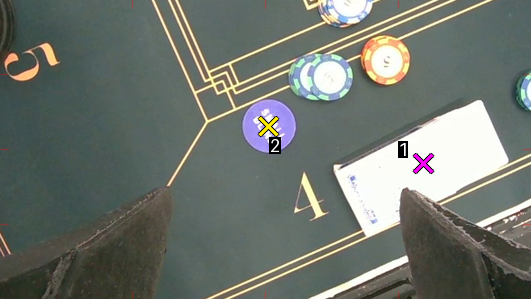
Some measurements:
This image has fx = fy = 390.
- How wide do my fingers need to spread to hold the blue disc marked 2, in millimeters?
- 48 mm
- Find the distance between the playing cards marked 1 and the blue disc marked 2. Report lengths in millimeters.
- 142 mm
